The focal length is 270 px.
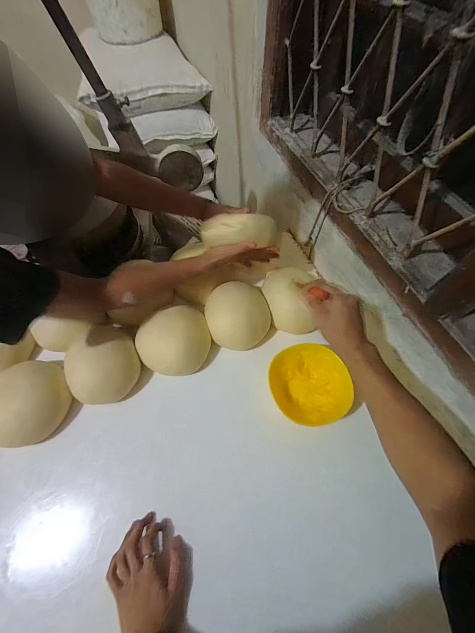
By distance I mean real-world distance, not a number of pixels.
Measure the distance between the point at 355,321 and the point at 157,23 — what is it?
1.645 m

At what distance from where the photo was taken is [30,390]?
20.17 inches

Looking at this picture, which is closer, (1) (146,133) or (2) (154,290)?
(2) (154,290)

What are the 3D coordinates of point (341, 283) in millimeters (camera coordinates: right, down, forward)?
(257, -81, 661)

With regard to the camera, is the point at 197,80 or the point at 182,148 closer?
the point at 182,148

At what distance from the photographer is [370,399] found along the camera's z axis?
40.1 centimetres

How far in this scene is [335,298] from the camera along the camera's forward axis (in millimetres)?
442

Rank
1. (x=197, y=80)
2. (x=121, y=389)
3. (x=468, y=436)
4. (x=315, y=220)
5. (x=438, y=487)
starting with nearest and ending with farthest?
(x=438, y=487) < (x=468, y=436) < (x=121, y=389) < (x=315, y=220) < (x=197, y=80)

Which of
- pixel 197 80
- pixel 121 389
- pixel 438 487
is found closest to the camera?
pixel 438 487

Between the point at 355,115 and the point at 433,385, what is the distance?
59.8 centimetres

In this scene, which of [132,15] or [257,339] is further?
[132,15]

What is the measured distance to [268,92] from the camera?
69.4 cm

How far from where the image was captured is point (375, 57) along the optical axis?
530 mm

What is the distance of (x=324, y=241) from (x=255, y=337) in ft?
0.977

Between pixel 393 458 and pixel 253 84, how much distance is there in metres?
0.950

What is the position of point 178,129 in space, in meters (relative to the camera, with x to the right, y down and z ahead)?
(-0.249, -0.796, 1.142)

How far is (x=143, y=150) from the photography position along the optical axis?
2.218 ft

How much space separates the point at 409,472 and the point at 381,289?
326 millimetres

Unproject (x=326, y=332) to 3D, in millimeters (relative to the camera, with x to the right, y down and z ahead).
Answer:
(152, 27, 457)

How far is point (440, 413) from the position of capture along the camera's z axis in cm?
50.2

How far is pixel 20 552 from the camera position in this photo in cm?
48.4

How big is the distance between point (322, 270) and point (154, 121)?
94.8cm

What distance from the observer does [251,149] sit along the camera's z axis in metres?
0.898
